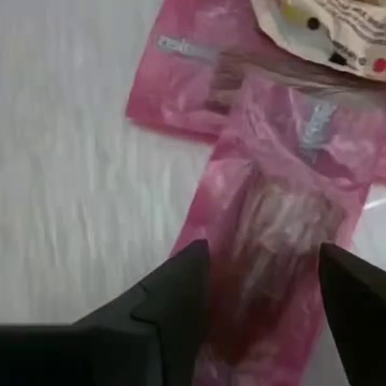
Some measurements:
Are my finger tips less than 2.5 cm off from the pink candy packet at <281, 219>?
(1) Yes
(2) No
1
